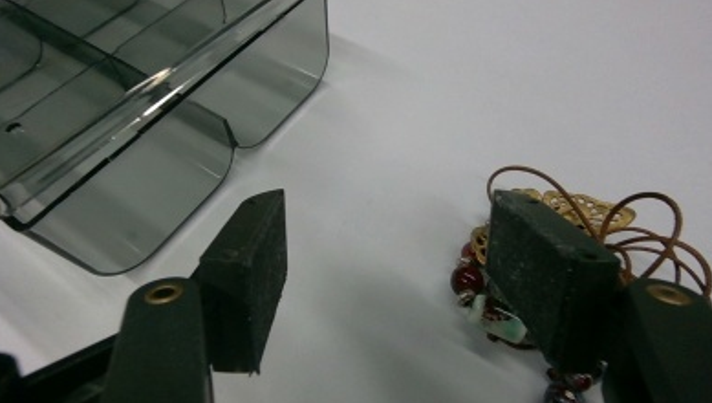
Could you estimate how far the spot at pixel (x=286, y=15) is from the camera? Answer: 5.2 in or so.
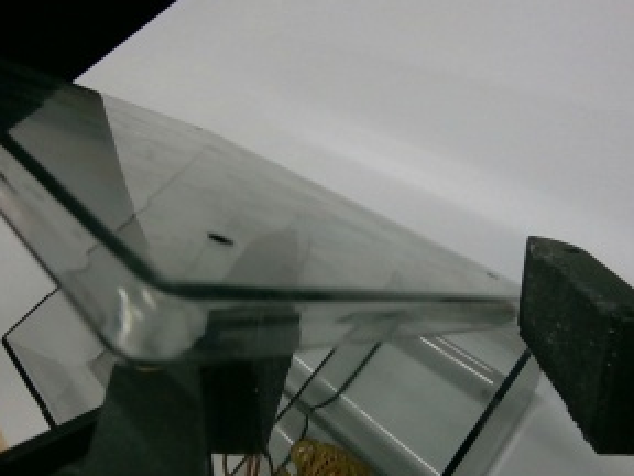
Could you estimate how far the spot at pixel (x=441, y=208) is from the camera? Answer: 8.9 in or so.
